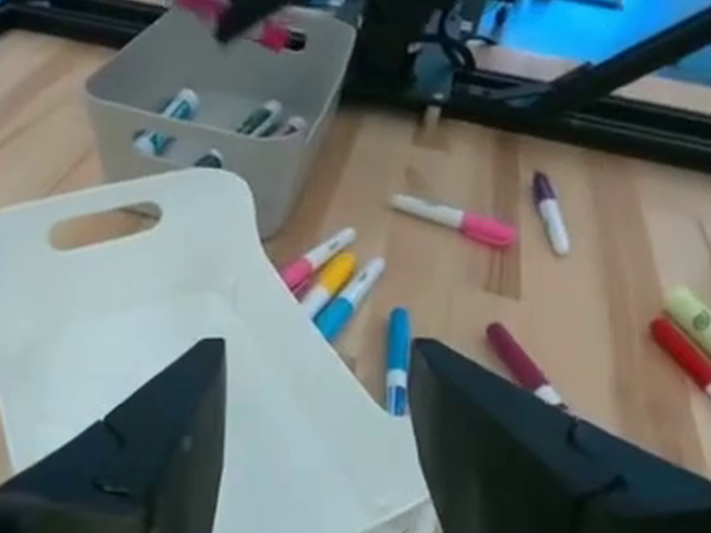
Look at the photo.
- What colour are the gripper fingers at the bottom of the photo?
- Black
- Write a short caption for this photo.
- Markers lie on a wooden tabletop beside two plastic bins.
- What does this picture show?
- A robot gripper is over a wooden table with a white bin, a grey bin holding some markers, and more colourful markers scattered around.
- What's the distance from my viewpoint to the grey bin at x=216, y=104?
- The grey bin at x=216, y=104 sits about 52.3 centimeters away.
